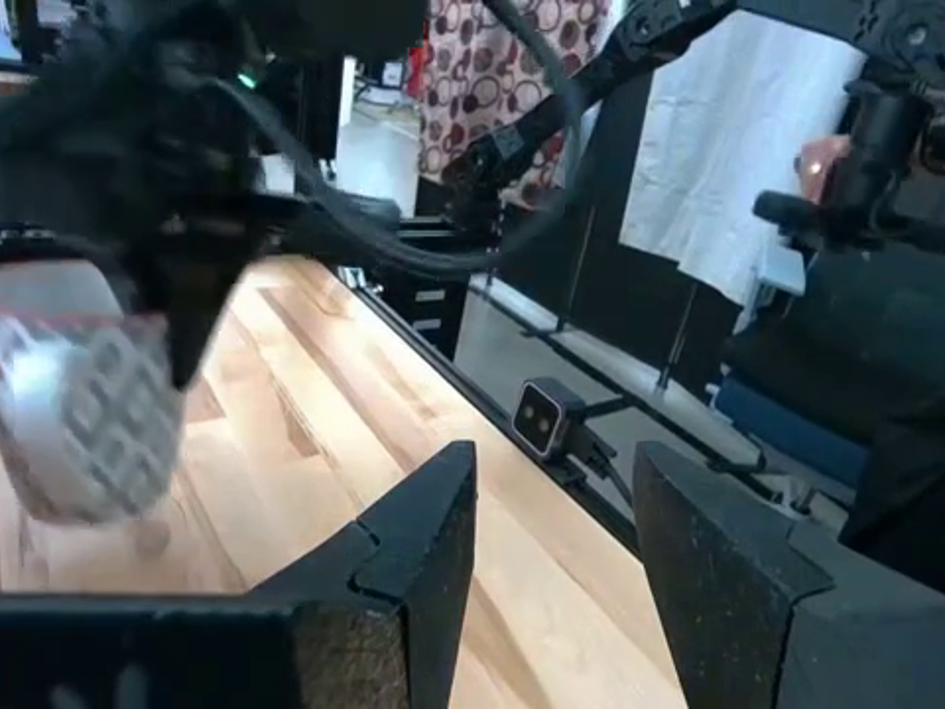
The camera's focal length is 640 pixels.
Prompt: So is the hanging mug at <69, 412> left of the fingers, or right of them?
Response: Left.

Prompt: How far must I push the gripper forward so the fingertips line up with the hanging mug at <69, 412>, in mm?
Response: 126 mm.

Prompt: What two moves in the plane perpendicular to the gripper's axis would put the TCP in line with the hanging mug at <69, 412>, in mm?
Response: 180 mm left, 47 mm down.

